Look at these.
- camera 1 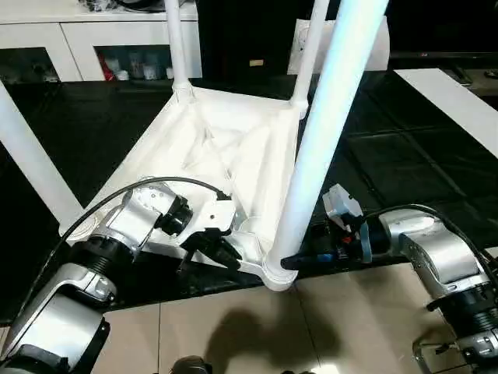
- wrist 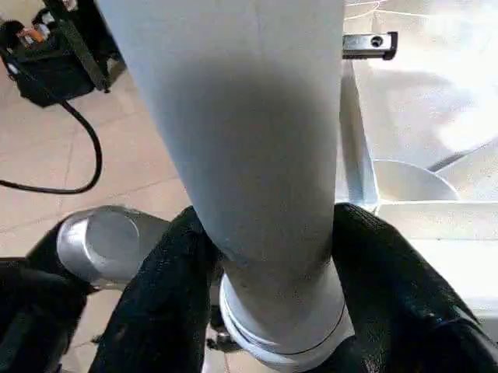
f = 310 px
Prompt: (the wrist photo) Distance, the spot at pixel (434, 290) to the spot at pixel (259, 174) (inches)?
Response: 1.7 inches

